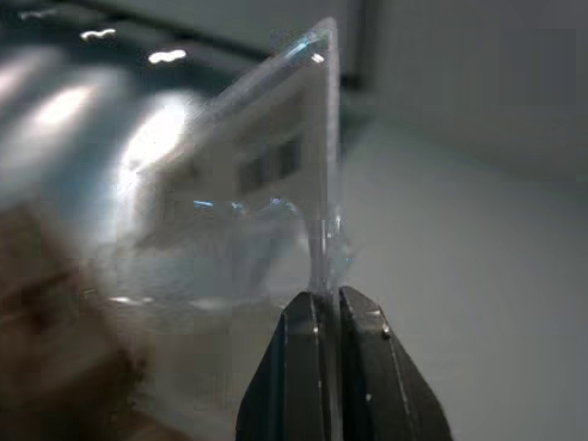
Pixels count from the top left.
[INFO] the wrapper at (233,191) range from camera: 0.16 meters
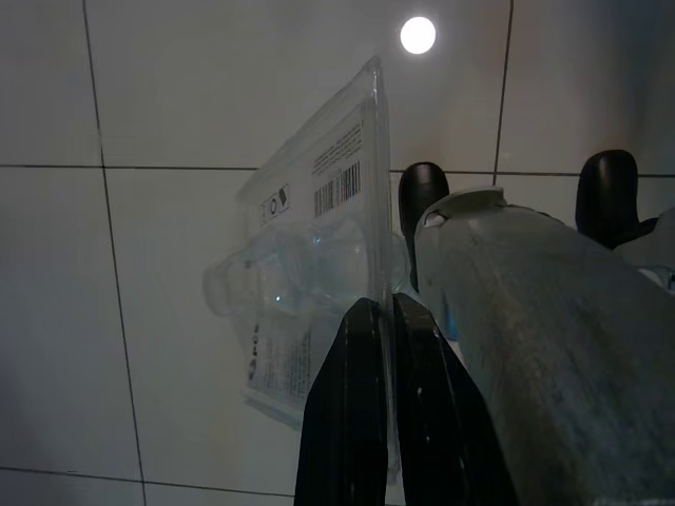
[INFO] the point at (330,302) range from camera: 0.16 meters
